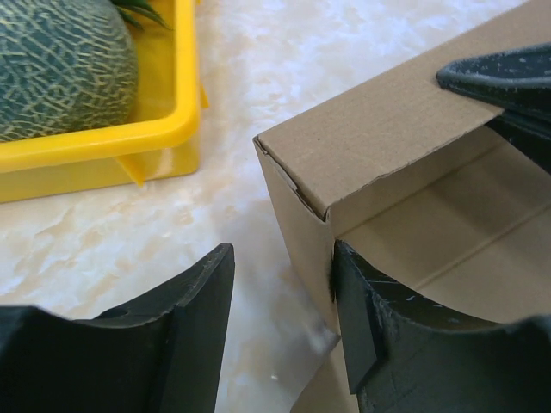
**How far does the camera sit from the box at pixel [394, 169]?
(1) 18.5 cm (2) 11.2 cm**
(2)

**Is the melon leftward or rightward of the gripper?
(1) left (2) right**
(1)

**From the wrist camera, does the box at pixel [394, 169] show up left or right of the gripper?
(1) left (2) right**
(2)

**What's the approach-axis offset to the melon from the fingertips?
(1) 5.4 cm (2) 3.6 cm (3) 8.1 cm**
(3)

